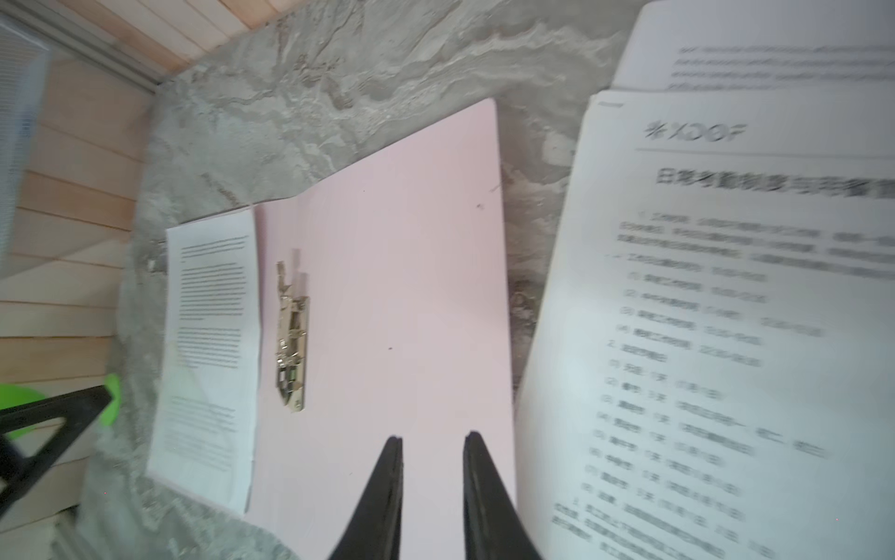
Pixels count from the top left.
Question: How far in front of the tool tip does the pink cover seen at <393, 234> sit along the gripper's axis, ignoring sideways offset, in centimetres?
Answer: It's 18.8 centimetres.

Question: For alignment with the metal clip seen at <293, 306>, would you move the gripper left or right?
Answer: From what I can see, left.

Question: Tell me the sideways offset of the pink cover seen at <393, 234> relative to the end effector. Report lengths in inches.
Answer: Roughly 1.0 inches left for the pink cover seen at <393, 234>.

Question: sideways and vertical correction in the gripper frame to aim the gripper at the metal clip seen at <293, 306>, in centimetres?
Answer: Aligning the claw with the metal clip seen at <293, 306> in gripper coordinates takes 12.8 centimetres left and 7.8 centimetres down.

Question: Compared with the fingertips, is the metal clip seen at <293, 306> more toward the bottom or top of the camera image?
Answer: The metal clip seen at <293, 306> is closer to the top edge than the fingertips.

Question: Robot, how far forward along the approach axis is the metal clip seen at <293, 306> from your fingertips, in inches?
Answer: It's 8.0 inches.

